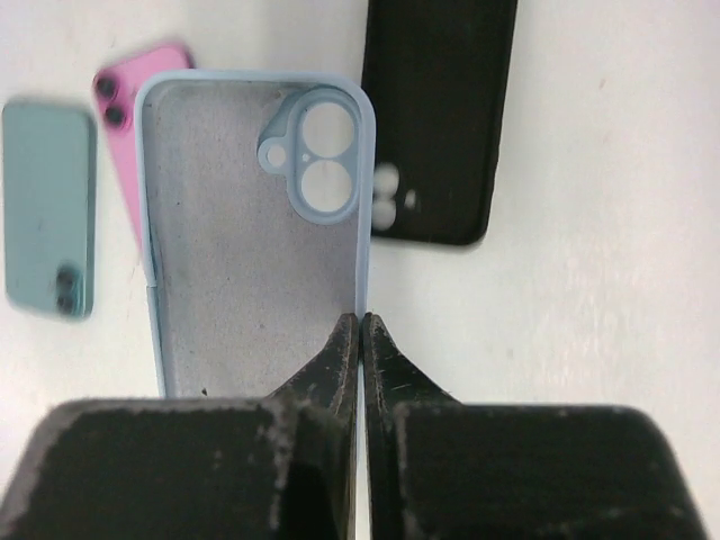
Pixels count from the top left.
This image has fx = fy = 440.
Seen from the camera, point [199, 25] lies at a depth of ten inches.
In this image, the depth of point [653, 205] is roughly nine inches.
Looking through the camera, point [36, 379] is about thirteen inches away.
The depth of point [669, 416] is nine inches.
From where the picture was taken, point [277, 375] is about six inches away.
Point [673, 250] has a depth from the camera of nine inches.
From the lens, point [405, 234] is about ten inches away.
